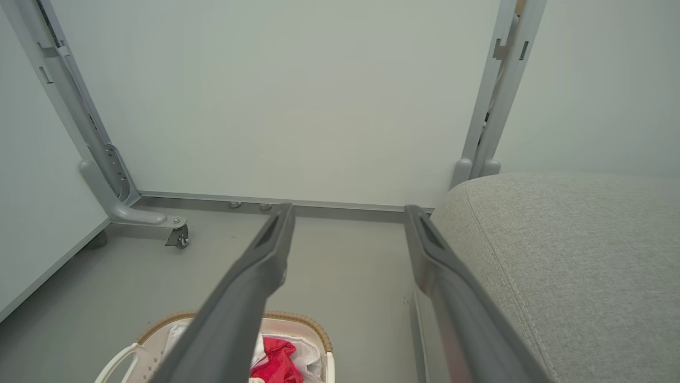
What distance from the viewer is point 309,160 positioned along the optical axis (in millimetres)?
723

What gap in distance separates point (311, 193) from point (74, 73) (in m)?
0.663

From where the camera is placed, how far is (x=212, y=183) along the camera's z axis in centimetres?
79.6

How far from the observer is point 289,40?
56.9cm

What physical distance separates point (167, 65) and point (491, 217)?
730mm

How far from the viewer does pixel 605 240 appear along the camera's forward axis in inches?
10.62

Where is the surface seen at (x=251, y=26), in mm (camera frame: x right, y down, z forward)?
(-185, -345, 561)

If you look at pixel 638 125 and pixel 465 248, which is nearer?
pixel 465 248

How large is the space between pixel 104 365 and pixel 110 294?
0.183 metres

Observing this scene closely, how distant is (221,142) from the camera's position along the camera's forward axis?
2.359 ft

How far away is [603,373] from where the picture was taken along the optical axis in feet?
0.601

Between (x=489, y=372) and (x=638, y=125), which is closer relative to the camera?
(x=489, y=372)

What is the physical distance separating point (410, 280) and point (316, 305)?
230 millimetres

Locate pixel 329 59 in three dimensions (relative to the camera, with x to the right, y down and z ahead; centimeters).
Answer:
(-2.1, -28.5, 58.4)

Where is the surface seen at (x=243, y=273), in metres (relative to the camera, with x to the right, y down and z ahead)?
(-0.027, 0.023, 0.077)

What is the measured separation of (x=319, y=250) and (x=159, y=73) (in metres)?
0.588

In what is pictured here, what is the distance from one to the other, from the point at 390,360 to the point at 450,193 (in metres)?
0.332

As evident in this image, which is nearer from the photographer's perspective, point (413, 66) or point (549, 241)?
point (549, 241)

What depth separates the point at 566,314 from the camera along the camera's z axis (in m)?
0.223

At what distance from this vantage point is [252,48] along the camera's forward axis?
0.584 metres

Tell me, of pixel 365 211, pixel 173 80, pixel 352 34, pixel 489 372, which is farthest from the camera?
pixel 365 211

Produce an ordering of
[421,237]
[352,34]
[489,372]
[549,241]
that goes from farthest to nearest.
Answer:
1. [352,34]
2. [549,241]
3. [421,237]
4. [489,372]

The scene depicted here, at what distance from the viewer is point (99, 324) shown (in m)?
0.567
